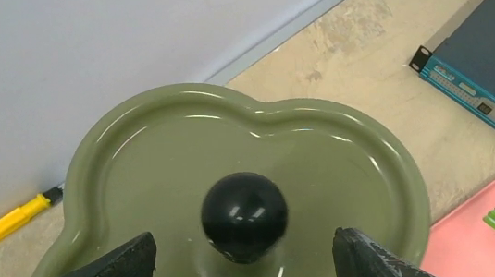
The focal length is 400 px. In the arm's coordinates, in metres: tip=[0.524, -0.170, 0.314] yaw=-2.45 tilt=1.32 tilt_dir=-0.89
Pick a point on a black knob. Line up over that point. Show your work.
Black knob: pixel (244, 206)
Where the gripper would land: (250, 238)
Gap right in the image ≈ -0.002 m
Gap up in the image ≈ 0.004 m
Image right, in the arm's axes = (cos(yaw), sin(yaw)) = (cos(-2.45), sin(-2.45)) = (-0.770, -0.638)
Image up, in the arm's axes = (-sin(yaw), cos(yaw)) = (0.638, -0.770)
Move = gap right × image right + gap up × image up = -0.002 × (-0.770, -0.638) + 0.004 × (0.638, -0.770) = (0.004, -0.002) m
New position = tip + move = (0.524, -0.170) + (0.004, -0.002) = (0.528, -0.172) m
Distance to move = √(0.004² + (-0.002)²) = 0.004 m
Already lined up (within 0.02 m)? 0.004 < 0.02, so yes
